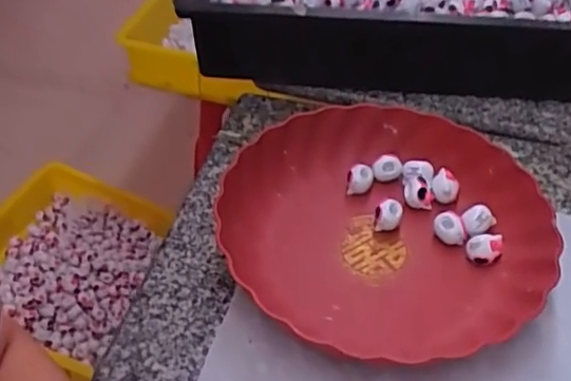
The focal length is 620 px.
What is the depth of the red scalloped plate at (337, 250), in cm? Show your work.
Edges: (217, 237), (563, 239)
True size ≈ 27.1 cm
Size in the image = √((563 − 217)² + (239 − 237)²) = 346 px
Depth = focal length × true size ÷ size in the image = 620 × 27.1 ÷ 346 = 48.6 cm
